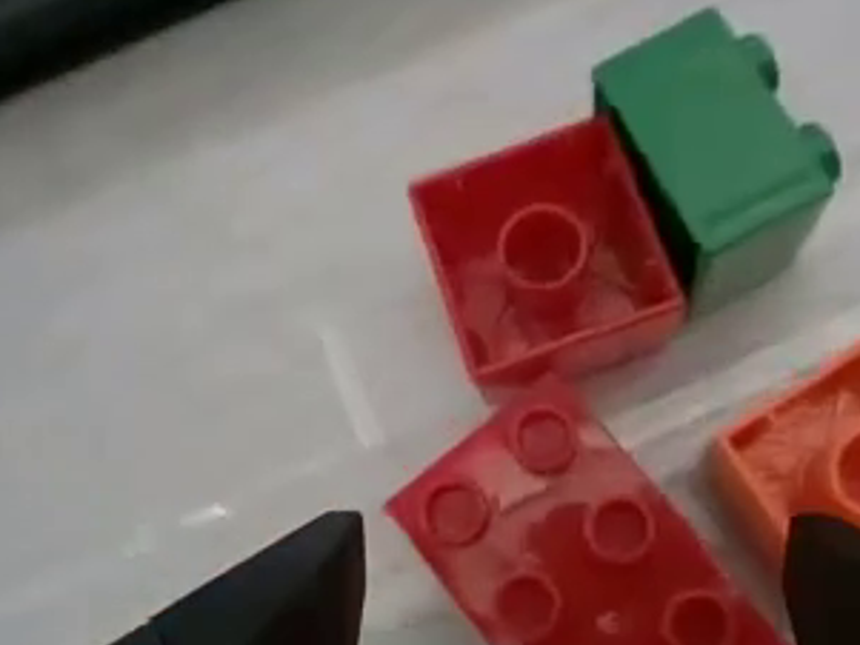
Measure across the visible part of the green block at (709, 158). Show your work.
Physical size ≈ 2.2 cm
Opposite edges: (645, 191), (789, 119)
Size in pixels = sqrt((789 - 645)^2 + (191 - 119)^2) = 161 px
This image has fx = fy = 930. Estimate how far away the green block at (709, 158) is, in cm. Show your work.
Distance from the camera = focal length * physical size / size in pixels = 930 * 2.2 / 161 = 12.7 cm
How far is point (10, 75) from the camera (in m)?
0.190
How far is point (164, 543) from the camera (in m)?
0.164
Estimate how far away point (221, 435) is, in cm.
16.7
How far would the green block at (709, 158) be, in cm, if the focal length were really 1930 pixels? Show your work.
Distance from the camera = focal length * physical size / size in pixels = 1930 * 2.2 / 161 = 26.4 cm
